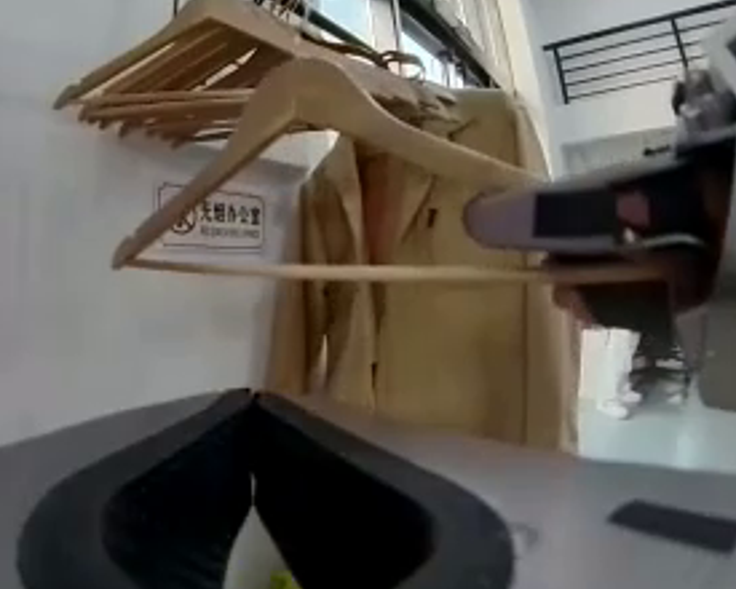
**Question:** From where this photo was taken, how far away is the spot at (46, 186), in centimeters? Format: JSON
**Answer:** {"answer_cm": 42.3}

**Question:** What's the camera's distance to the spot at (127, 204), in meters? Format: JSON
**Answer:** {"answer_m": 0.530}

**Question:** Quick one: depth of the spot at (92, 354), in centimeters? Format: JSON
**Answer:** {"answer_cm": 51.1}

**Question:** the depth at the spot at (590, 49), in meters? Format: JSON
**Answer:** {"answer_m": 3.608}

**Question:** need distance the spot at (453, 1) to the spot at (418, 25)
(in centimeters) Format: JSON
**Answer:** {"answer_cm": 112.7}

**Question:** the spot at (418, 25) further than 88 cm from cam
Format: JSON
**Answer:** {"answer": true}

